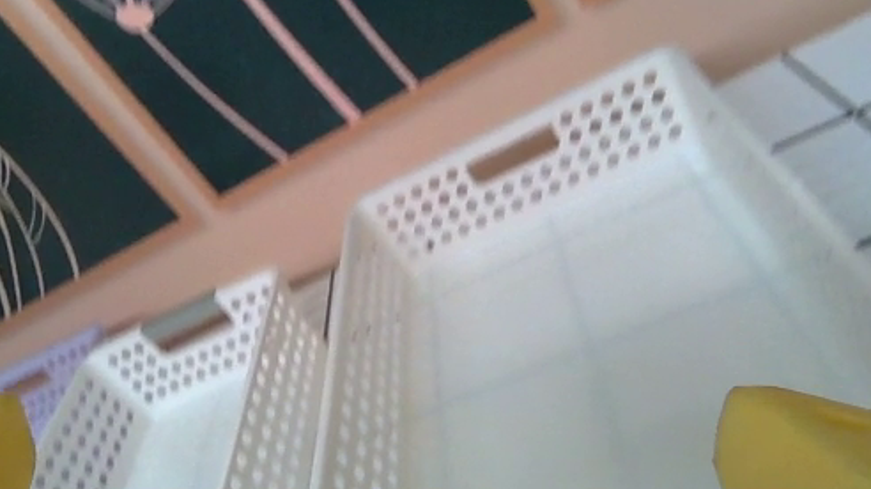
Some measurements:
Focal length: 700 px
1. how far left or right do the fingers have to go to be in line with the white basket near [553, 312]
Round it.
right 12cm
2. the depth at the white basket near [553, 312]? Round it.
about 44cm
